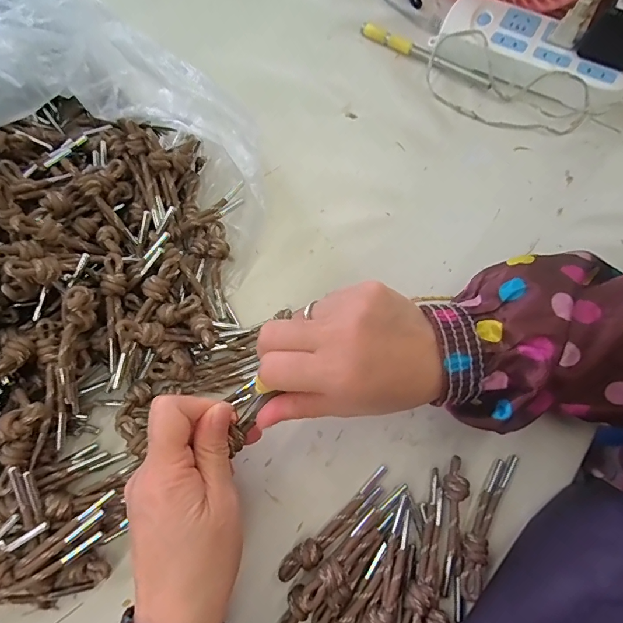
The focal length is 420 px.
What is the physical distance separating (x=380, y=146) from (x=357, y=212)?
78mm

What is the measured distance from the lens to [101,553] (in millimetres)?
267

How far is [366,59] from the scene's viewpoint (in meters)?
0.440

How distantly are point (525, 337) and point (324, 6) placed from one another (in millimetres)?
464

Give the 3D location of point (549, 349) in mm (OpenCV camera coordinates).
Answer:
(128, 20, 223)

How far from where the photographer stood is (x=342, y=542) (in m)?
0.267

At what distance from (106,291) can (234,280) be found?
0.096 m

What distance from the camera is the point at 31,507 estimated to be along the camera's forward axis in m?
0.247

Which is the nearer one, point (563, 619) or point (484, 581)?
point (563, 619)

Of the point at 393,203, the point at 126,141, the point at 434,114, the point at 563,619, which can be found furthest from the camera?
the point at 434,114

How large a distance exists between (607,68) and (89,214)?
0.473 metres

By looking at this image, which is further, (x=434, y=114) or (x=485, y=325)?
(x=434, y=114)

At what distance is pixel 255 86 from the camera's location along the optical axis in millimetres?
433

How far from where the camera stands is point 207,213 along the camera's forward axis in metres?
0.335

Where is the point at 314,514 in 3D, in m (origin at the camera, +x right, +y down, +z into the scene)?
(0.002, 0.136, 0.278)

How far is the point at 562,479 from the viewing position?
11.08 inches

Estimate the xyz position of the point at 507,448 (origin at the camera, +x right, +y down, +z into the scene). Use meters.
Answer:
(0.136, 0.095, 0.289)

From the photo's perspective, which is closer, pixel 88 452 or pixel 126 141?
pixel 88 452

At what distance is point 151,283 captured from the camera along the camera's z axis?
0.287 meters

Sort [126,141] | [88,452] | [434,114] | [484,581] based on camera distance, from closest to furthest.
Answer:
[484,581], [88,452], [126,141], [434,114]

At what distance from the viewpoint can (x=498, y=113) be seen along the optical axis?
0.402 metres

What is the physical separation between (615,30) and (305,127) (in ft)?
0.928

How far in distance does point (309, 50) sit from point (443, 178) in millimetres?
218
